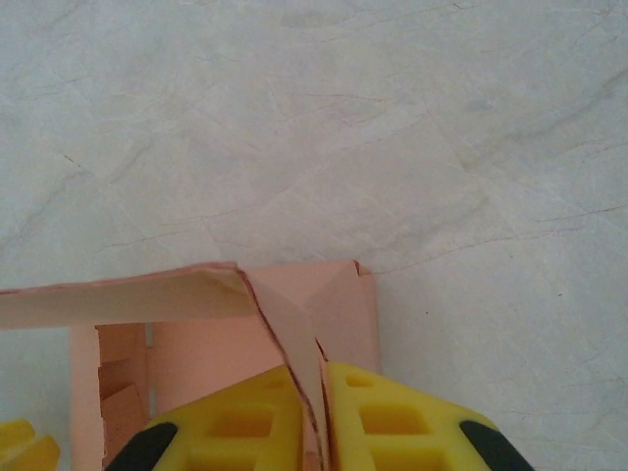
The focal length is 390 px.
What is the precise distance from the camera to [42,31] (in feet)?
0.958

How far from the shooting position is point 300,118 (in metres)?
0.238

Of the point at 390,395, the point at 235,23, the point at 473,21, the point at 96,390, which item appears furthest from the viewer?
the point at 235,23

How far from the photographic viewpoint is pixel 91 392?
19.7cm

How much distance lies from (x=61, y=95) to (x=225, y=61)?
133 mm

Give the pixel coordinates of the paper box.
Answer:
(206,294)

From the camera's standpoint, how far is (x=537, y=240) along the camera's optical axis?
0.661 feet

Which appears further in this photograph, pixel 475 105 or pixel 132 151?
pixel 132 151

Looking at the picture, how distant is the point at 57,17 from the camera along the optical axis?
290 mm

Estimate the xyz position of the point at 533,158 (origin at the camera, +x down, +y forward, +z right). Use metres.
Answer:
(-0.042, 0.205, 0.120)

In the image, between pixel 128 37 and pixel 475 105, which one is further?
pixel 128 37

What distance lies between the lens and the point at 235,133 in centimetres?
24.7

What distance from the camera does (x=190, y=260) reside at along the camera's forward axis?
24.8cm

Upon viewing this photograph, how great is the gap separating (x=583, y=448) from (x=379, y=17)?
25.9 centimetres

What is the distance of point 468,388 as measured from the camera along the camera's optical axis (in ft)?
0.669

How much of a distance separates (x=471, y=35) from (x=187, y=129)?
7.18 inches

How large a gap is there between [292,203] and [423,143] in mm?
83

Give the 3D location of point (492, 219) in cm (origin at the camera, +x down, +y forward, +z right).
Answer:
(-0.9, 20.8, 9.9)
